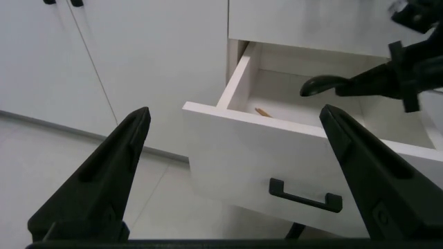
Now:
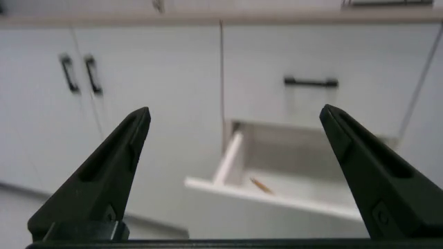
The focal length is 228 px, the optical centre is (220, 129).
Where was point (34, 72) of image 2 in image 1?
out of view
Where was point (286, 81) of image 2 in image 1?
out of view
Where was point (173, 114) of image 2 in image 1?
[169, 31]
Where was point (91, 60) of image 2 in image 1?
out of view
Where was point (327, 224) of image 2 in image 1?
hidden
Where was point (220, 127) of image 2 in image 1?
[224, 48]
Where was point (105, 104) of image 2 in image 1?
[88, 18]
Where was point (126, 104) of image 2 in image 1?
[112, 18]
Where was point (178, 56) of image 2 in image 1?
out of view
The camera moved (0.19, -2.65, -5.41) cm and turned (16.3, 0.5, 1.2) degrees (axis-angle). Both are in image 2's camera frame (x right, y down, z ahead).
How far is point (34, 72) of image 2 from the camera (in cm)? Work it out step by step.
In image 1: out of view, so can't triangulate
Depth by eye ≈ 66.0 cm
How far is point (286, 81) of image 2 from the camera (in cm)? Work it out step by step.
In image 1: out of view, so can't triangulate
Depth by eye ≈ 47.5 cm
